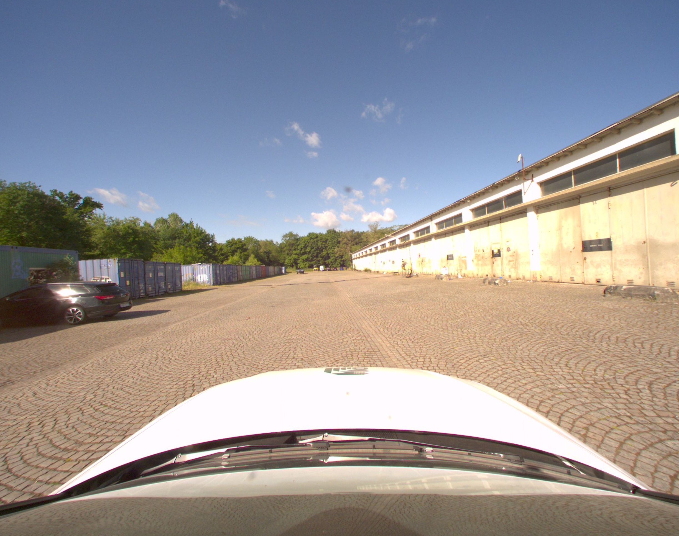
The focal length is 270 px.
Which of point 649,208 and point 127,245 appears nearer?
point 649,208

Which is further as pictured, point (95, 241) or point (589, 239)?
point (95, 241)

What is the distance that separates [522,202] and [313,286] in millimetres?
15732

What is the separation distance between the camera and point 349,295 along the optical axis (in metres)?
13.9

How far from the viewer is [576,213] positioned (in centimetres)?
1113

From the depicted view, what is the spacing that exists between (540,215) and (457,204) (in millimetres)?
7455

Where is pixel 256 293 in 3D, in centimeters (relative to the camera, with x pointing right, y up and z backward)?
(-623, -185, -2017)

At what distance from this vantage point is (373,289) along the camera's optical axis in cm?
1686

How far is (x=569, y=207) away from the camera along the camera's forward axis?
11396 millimetres

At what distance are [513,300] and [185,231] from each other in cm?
7700

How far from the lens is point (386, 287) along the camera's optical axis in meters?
17.4

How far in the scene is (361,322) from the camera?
7.34 meters

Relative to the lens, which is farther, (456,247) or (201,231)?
(201,231)

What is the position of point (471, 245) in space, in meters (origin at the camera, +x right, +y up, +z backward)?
(9.43, 1.61, -19.04)

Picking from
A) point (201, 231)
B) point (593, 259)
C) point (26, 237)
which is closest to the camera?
point (593, 259)

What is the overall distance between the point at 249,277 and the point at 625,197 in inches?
1856

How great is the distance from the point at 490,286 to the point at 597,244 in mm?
4114

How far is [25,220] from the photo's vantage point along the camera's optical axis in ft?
97.8

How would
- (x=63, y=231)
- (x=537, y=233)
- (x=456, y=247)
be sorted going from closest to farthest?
1. (x=537, y=233)
2. (x=456, y=247)
3. (x=63, y=231)

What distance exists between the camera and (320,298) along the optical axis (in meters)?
13.6

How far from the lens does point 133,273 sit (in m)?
17.9

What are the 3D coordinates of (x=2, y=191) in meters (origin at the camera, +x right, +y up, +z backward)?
(-37.78, 8.43, -30.46)

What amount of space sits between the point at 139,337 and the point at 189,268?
26.6 m
